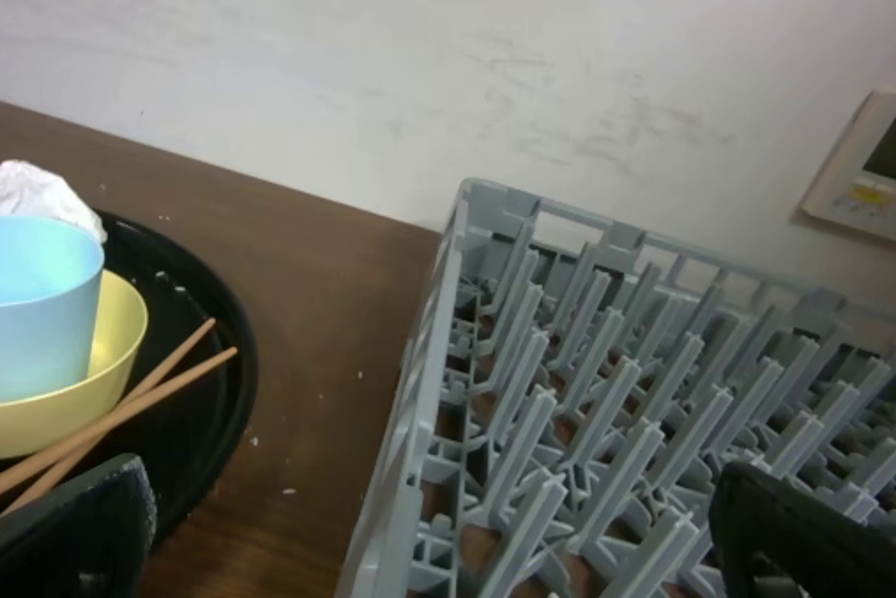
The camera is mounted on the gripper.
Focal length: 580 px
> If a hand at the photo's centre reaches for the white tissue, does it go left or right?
left
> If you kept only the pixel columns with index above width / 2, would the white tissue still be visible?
no
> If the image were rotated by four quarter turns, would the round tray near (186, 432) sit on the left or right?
left
